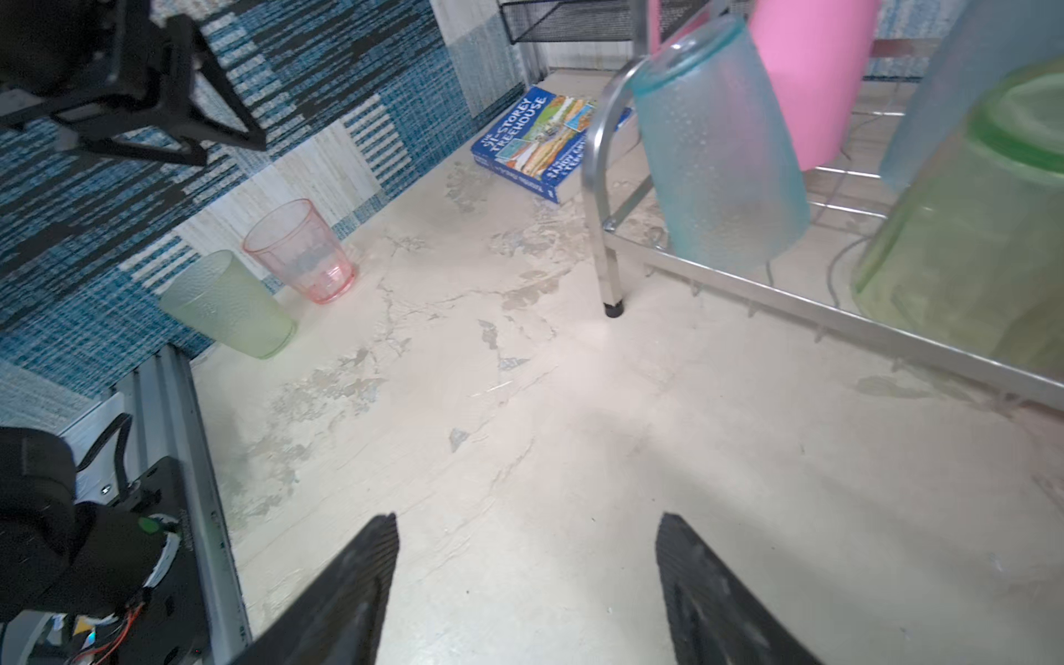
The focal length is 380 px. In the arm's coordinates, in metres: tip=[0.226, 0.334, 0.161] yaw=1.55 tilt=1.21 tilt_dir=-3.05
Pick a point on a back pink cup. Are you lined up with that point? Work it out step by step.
Back pink cup: at (814, 37)
Spot straight below the gripper: (603, 617)
Gap right in the picture ≈ 0.178 m
Gap up in the picture ≈ 0.235 m
Picture right, in the arm's axes = (cos(yaw), sin(yaw)) = (cos(1.55), sin(1.55)) = (0.021, 1.000)
Picture up, in the arm's axes = (-sin(yaw), cos(yaw)) = (-1.000, 0.021)
Move = gap right × picture right + gap up × picture up = 0.178 × (0.021, 1.000) + 0.235 × (-1.000, 0.021) = (-0.231, 0.183) m
New position = tip + move = (0.226, 0.334) + (-0.231, 0.183) = (-0.005, 0.517) m
Length of the move = √((-0.231)² + 0.183²) = 0.295 m
Lined up (within 0.02 m)? 0.295 ≥ 0.02, so no
